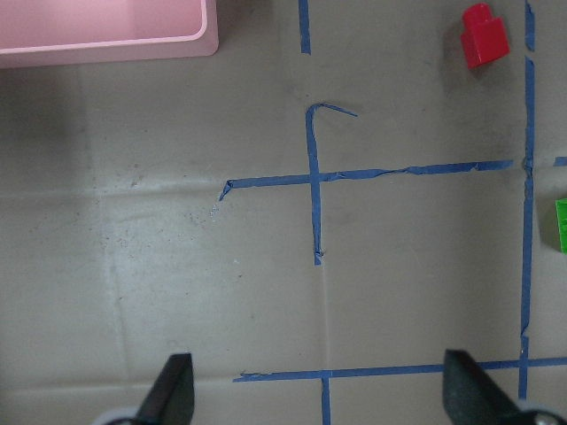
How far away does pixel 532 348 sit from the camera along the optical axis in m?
0.492

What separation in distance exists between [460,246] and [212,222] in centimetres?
28.7

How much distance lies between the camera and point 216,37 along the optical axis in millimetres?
415

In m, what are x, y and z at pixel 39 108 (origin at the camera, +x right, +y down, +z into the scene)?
(-0.275, -0.117, 0.460)

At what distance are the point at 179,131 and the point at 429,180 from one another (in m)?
0.285

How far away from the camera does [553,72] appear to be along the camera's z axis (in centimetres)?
43.8

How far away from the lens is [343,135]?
0.456 meters

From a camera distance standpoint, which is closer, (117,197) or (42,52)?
(42,52)

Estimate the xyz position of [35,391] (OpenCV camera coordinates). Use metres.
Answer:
(-0.317, 0.228, 0.520)

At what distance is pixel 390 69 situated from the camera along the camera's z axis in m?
0.443

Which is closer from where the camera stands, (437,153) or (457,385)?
(457,385)

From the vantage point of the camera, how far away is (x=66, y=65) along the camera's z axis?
450 mm

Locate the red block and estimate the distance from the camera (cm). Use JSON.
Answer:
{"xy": [484, 36], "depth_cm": 40.5}

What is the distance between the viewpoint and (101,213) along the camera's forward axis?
47.9 centimetres

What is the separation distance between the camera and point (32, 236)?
485 mm

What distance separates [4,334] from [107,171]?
0.248 m

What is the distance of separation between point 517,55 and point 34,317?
24.90 inches

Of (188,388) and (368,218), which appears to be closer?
(188,388)
